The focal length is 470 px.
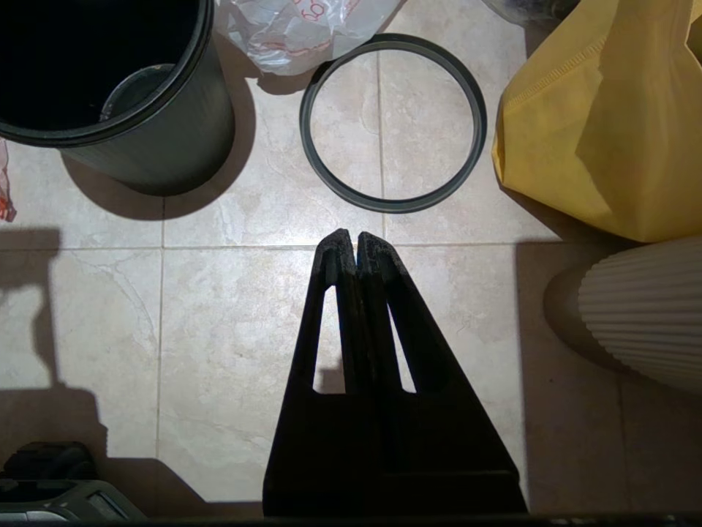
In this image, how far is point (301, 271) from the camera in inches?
25.14

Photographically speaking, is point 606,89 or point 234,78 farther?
point 234,78

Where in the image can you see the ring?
(393, 121)

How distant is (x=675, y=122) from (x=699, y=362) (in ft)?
0.647

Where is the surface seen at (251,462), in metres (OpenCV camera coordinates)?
(-0.130, 0.260, 0.605)

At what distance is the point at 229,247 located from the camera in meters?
0.638

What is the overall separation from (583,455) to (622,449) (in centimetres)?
5.2

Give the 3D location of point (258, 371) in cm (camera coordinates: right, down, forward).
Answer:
(-12.4, 14.3, 61.9)

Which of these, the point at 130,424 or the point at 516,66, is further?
the point at 516,66

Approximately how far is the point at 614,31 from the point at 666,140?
0.115m

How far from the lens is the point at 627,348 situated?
19.92 inches

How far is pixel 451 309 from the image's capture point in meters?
0.644

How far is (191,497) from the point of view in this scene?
59.4cm

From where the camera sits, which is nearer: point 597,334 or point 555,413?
point 597,334

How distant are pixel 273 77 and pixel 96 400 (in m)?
0.507

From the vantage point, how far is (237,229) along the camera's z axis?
0.641 metres

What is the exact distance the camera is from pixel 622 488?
24.70 inches

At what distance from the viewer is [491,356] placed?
63.9cm
